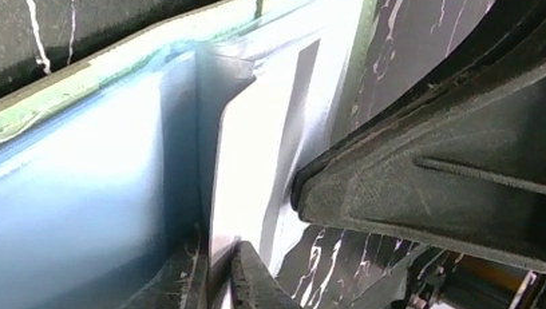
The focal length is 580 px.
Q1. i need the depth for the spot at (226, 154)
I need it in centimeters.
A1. It's about 13.5 centimeters away.

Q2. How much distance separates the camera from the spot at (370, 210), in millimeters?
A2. Maybe 172 millimeters.

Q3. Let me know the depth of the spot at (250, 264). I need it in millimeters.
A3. About 119 millimeters from the camera.

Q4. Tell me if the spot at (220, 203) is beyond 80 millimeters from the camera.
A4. yes

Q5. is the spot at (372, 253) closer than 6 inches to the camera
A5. no

